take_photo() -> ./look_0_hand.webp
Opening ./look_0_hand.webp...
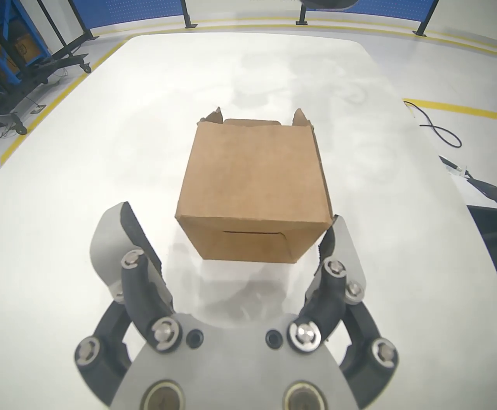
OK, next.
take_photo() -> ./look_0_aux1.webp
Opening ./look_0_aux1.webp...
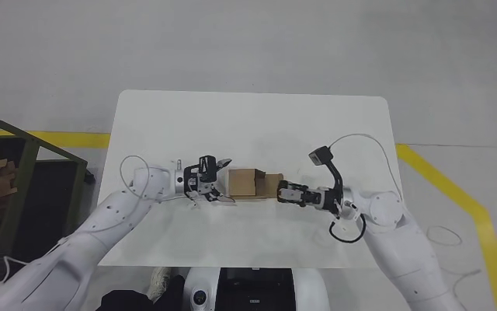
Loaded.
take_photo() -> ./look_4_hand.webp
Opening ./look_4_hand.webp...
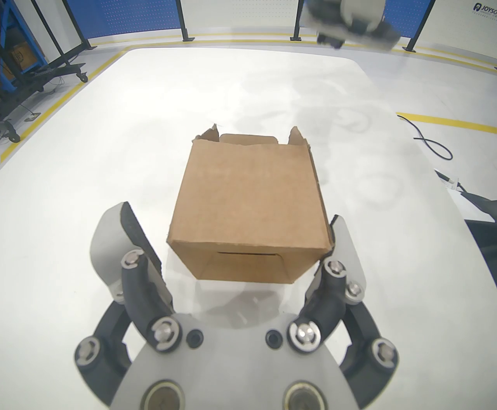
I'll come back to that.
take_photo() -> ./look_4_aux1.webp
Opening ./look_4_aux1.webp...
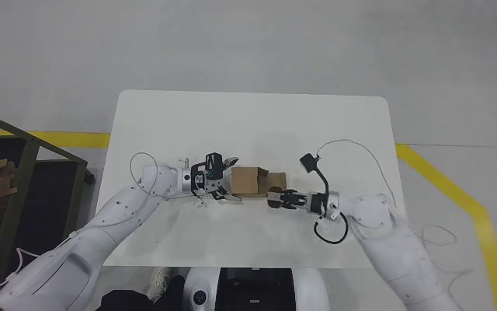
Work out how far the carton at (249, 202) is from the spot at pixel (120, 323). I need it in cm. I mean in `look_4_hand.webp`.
8.1
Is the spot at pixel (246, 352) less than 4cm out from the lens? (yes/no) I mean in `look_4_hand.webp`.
no
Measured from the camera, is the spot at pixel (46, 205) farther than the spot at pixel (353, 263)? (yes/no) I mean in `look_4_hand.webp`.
yes
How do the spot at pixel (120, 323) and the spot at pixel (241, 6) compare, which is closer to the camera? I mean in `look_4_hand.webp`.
spot at pixel (120, 323)
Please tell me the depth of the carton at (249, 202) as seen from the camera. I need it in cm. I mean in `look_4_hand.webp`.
10.4
